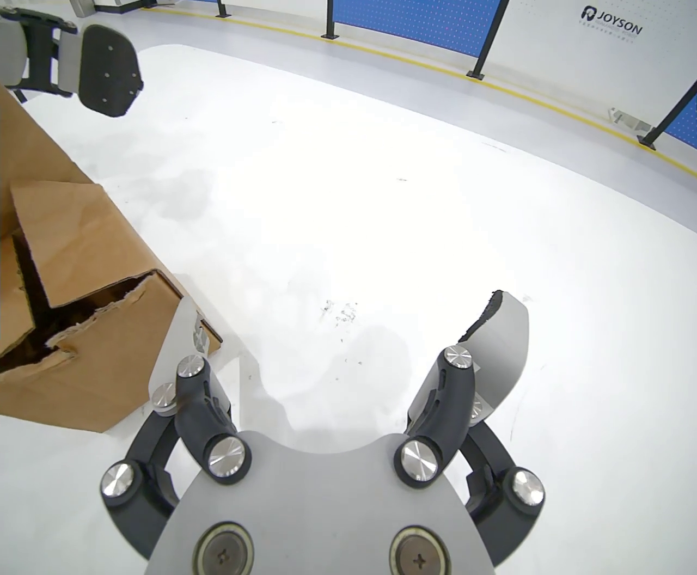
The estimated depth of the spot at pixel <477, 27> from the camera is one hundred sixty-eight centimetres.
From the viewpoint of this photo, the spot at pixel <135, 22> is two hundred fifty centimetres away.
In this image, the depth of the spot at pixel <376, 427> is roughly sixteen centimetres.
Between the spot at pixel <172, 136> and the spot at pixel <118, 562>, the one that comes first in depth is the spot at pixel <118, 562>.
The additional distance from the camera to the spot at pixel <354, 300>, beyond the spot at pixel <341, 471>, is fourteen centimetres.
